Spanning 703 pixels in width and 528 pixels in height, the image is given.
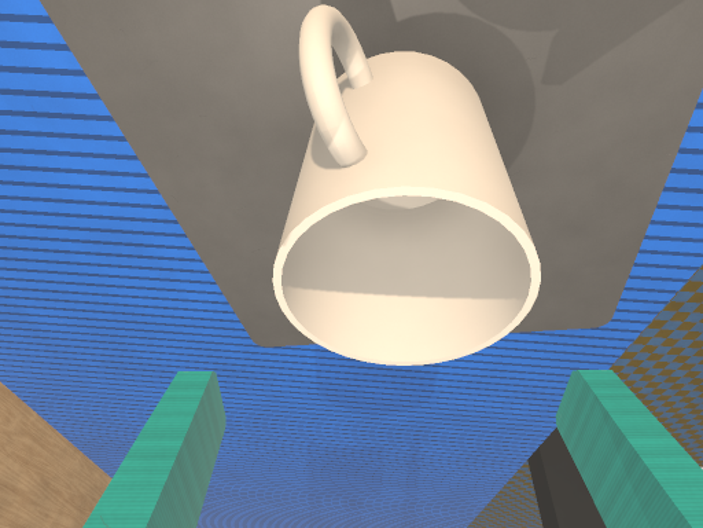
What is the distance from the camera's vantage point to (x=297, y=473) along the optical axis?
0.614m

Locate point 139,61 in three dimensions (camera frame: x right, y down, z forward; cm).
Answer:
(-10.4, -9.9, 20.0)

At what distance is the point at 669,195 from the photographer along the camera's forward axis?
0.236 metres

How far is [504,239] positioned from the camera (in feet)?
0.548

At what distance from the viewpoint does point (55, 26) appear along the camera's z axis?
194mm

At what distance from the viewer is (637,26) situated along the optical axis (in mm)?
176

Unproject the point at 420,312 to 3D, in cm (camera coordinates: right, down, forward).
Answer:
(3.2, 2.3, 19.0)

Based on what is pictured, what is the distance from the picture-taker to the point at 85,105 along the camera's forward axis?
0.221 meters

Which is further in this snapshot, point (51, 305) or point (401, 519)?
point (401, 519)

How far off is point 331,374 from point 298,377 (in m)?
0.035

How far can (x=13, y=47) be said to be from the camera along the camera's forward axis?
0.663 feet

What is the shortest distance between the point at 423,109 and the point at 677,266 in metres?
0.238

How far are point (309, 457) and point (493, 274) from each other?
486 millimetres

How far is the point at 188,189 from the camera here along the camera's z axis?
0.253 meters

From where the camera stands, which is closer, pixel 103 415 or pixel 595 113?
pixel 595 113

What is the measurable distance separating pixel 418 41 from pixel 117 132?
171mm

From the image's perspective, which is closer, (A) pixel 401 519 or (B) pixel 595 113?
(B) pixel 595 113
